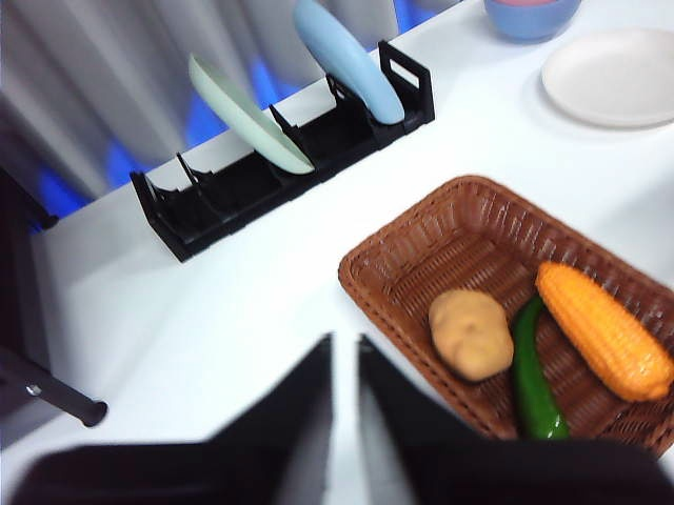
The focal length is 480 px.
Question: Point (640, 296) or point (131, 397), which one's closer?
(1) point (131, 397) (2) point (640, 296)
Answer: 2

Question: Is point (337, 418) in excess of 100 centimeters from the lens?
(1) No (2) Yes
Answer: 1

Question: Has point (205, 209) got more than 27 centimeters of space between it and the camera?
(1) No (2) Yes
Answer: 2

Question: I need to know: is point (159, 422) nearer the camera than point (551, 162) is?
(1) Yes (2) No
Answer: 1

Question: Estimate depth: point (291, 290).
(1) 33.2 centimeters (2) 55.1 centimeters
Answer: 2

